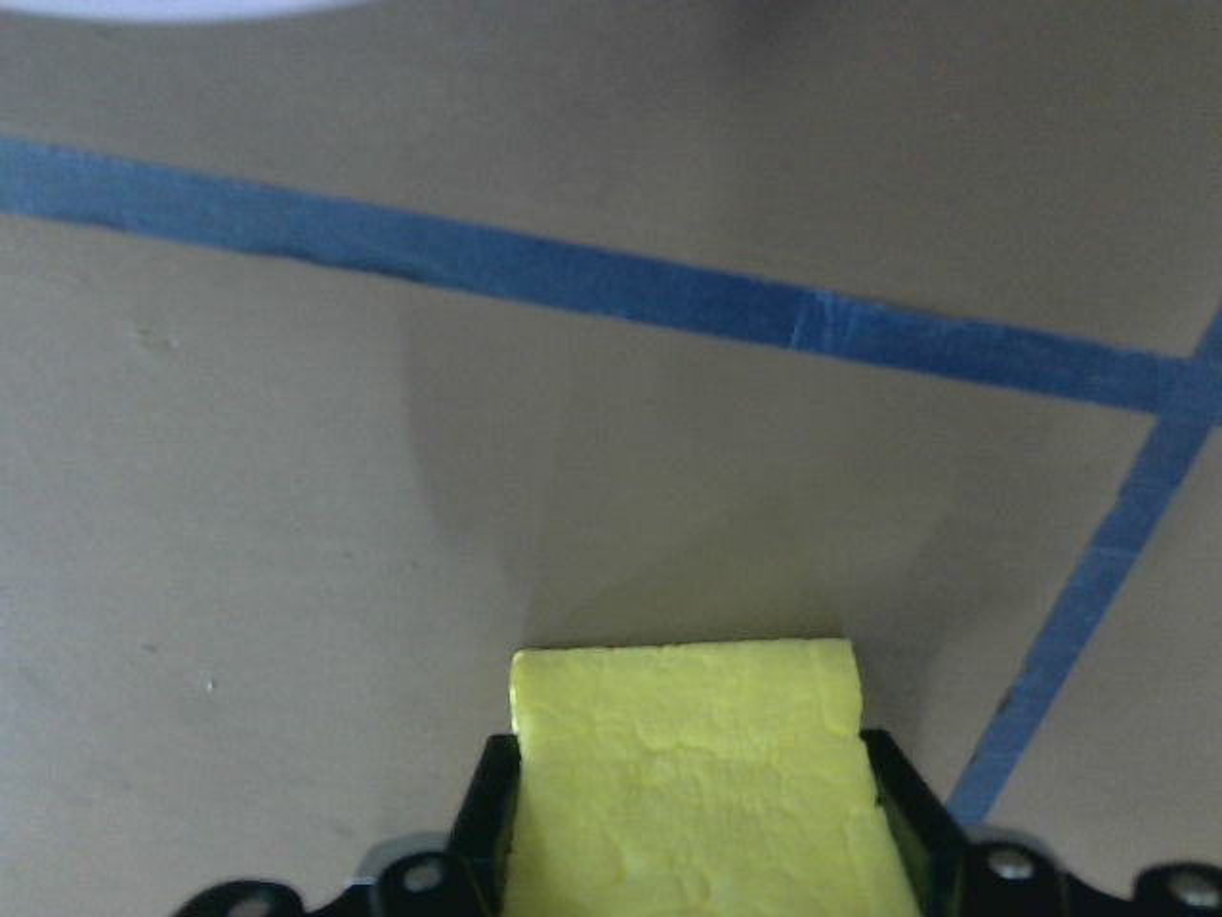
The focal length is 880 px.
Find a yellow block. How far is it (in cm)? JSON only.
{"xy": [697, 782], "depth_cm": 11.8}
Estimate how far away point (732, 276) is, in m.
0.126
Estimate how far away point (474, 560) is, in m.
0.148
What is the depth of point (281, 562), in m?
0.147
